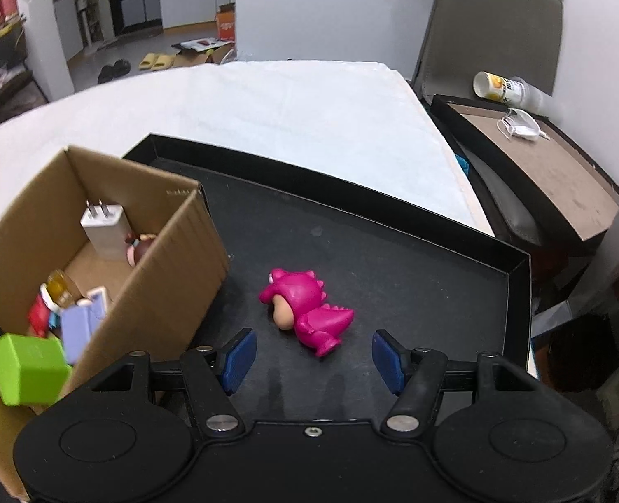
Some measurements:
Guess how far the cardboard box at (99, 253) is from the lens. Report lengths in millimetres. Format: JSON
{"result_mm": 222}
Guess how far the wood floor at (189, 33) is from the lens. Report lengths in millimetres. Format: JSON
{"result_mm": 1936}
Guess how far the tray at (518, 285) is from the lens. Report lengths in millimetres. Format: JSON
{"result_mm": 230}
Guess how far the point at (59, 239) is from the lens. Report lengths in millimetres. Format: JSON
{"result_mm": 207}
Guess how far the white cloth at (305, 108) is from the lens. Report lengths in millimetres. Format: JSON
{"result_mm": 404}
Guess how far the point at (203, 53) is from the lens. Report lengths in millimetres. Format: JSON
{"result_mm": 1202}
